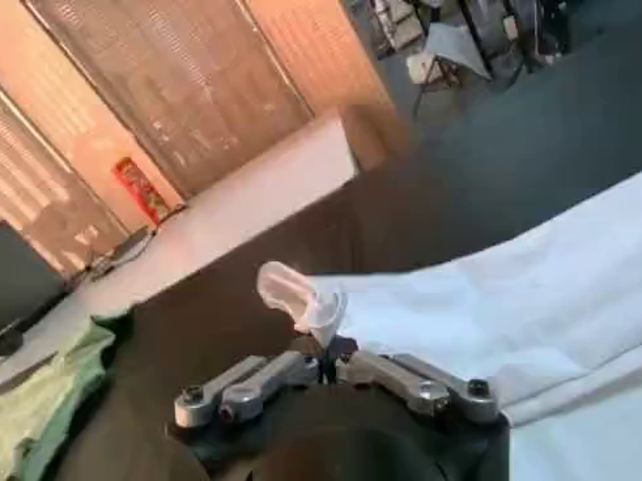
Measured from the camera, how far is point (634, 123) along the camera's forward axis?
389 mm

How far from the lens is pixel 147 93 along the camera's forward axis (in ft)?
4.381

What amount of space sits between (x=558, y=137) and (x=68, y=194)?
5.439 feet

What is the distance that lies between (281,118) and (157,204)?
48.3cm

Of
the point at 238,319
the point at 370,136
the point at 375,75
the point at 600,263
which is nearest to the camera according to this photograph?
the point at 600,263

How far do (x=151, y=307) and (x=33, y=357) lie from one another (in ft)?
1.490

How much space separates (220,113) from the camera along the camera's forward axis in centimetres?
139.0

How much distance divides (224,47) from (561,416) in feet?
4.419

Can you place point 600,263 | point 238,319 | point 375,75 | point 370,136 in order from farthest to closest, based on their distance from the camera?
1. point 370,136
2. point 375,75
3. point 238,319
4. point 600,263

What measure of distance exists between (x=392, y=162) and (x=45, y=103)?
1.319 m

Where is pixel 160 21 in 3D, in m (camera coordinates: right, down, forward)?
(-0.480, -0.653, 1.259)

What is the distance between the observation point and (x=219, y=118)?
1395 millimetres

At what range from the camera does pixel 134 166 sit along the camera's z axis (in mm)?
1271

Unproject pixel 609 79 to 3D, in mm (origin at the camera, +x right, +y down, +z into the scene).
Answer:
(308, -173, 472)

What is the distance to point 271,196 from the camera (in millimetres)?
867

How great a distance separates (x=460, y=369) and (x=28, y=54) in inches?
60.13

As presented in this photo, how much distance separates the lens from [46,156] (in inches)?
59.11

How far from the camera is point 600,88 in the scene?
18.44 inches

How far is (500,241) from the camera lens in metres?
0.367

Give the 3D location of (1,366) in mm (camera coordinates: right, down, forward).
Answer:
(-809, 320, 1049)

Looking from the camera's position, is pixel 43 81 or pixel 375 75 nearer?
pixel 375 75

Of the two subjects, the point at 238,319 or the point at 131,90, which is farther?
the point at 131,90

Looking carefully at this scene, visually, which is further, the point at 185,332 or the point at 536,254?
the point at 185,332
